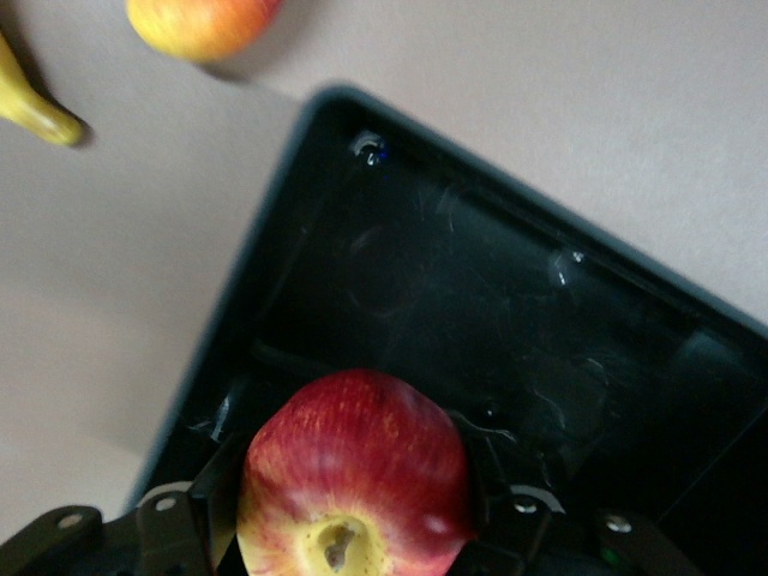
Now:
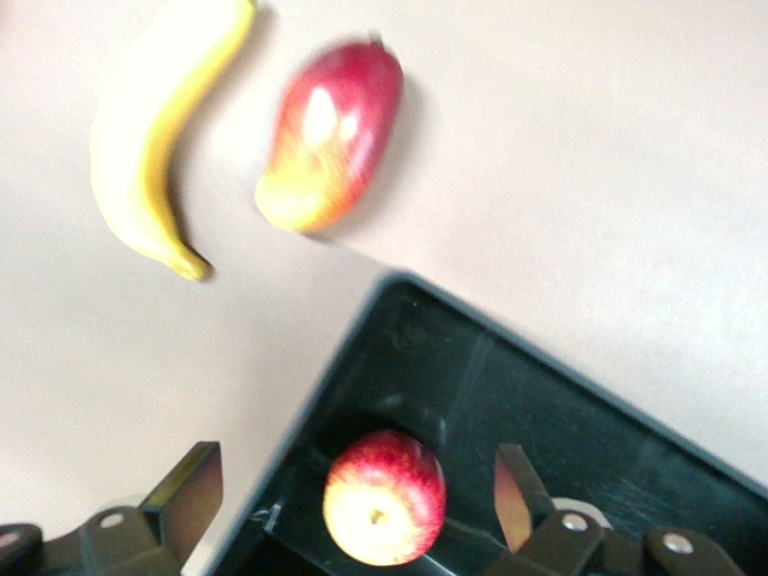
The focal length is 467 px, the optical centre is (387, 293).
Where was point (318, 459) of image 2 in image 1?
[261, 357]
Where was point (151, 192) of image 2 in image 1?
out of view
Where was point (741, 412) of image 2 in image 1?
[733, 264]
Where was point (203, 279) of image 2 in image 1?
[76, 142]
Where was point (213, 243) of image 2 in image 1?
[80, 90]
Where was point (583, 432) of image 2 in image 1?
[564, 301]
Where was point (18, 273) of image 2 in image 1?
out of view
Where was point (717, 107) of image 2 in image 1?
out of view
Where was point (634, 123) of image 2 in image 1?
out of view
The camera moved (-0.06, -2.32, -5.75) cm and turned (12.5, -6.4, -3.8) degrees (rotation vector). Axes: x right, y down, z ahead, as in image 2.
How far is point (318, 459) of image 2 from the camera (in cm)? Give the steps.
In image 1: (261, 357)
Lens distortion: small
Without the rotation = (261, 357) rotated by (-12.5, 6.4, 3.8) degrees = (303, 456)
Parallax in x = 303 - 318 = -15 px
Pixels from centre = 303 - 387 = -84 px
Depth = (focal length × move right - pixels from centre × move ahead) / parallax = (467 × (-0.06) - (-84) × (-5.75)) / (-15) = (-28.02 - 483) / (-15) = -511.02 / (-15) = 34.1 cm
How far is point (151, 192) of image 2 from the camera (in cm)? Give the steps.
In image 1: out of view, so can't triangulate
Depth ≈ 30.7 cm
